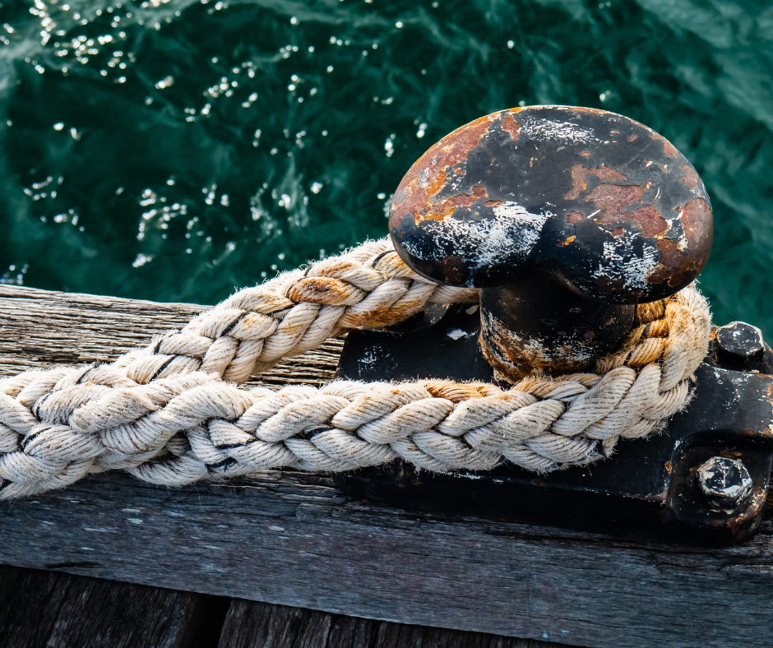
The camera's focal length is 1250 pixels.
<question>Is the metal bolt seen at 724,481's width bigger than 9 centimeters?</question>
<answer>no</answer>
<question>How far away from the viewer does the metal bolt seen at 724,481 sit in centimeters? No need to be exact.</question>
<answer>118 centimeters</answer>
